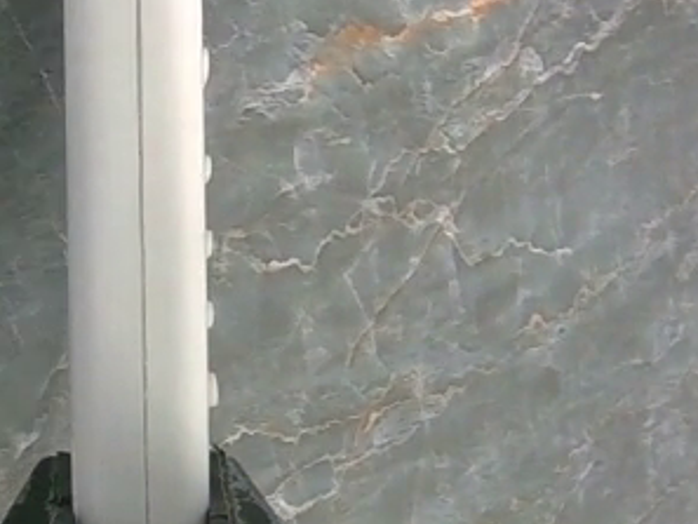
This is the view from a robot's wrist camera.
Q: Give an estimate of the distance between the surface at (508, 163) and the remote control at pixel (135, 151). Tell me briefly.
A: About 171mm apart.
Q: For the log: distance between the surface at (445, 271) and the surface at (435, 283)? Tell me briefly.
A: approx 4mm
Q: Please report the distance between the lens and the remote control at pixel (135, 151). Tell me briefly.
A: 117mm, roughly.
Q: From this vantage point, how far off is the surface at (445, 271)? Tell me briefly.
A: I'd say 264mm.
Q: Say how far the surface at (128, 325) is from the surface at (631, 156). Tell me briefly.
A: Best guess: 233mm.
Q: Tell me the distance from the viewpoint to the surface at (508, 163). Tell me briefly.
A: Somewhere near 275mm.
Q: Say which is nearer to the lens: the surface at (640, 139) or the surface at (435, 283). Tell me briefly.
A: The surface at (435, 283), it seems.
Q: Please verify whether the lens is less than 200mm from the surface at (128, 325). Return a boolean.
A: True
